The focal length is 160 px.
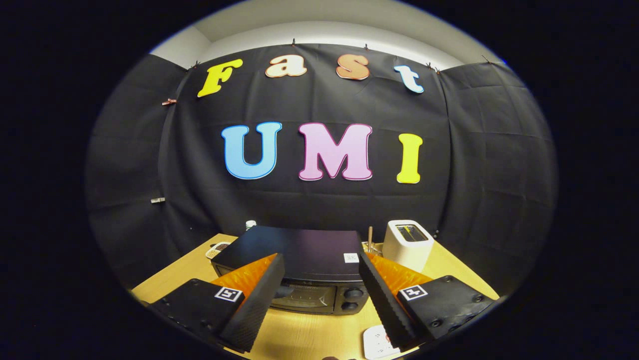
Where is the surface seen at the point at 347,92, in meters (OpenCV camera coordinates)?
(0.127, -0.576, 0.736)

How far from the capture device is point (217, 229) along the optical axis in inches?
30.87

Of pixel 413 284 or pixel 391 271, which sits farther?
pixel 391 271

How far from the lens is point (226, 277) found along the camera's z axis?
85 mm

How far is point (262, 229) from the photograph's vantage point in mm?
449

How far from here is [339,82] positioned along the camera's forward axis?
0.723 meters

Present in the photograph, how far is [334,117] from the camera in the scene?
0.753 metres

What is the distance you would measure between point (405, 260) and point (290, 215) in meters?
0.588

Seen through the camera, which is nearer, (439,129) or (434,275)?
(434,275)

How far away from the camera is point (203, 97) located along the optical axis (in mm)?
661

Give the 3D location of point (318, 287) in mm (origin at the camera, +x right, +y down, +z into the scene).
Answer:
(-9, 196, 228)

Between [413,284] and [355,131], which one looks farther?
[355,131]

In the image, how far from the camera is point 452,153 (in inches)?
31.39

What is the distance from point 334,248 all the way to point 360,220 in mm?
513

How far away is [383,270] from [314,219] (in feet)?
2.406

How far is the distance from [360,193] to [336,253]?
0.530m

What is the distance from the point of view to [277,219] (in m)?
0.813

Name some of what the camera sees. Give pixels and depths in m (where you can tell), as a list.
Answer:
- small shallow dish (217, 248)
- small pale sticker (351, 257): 0.301 m
- thin wooden stick (370, 239): 0.575 m
- white toaster (408, 244): 0.407 m
- toaster oven (299, 265): 0.273 m
- white-capped bottle (250, 224)
